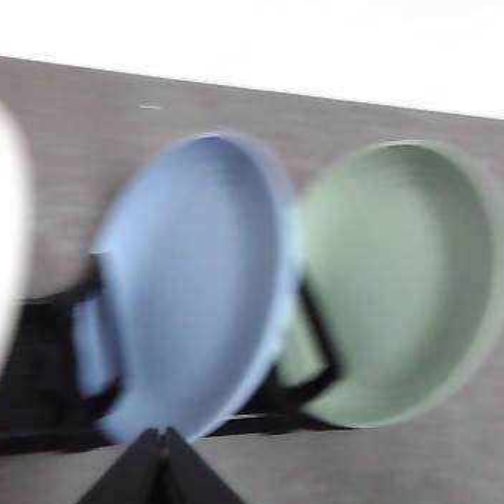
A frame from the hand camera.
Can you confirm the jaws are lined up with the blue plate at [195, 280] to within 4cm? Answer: Nope
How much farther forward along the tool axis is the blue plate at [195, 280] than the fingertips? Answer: Still 0.305m.
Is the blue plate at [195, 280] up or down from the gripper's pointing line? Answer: The gripper should go down.
